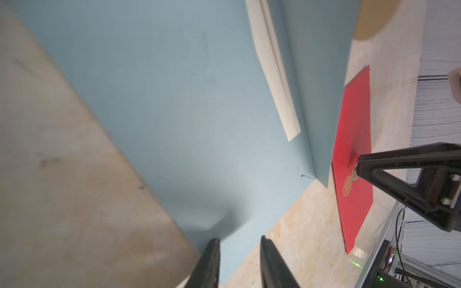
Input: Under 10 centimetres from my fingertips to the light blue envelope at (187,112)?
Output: Yes
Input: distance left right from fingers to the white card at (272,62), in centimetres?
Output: 2.1 centimetres to the right, more or less.
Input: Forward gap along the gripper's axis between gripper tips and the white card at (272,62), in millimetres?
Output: Something like 41 millimetres.
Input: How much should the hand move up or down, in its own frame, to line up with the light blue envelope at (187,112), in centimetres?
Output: It's 7.1 centimetres up.
